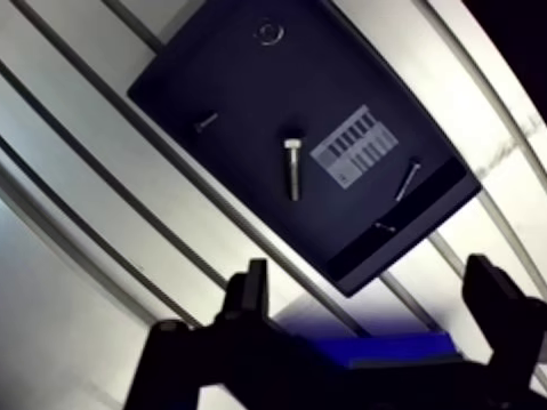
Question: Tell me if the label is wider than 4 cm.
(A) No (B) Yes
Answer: B

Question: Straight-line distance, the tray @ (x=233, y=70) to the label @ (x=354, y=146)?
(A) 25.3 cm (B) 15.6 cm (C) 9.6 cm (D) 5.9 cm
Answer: C

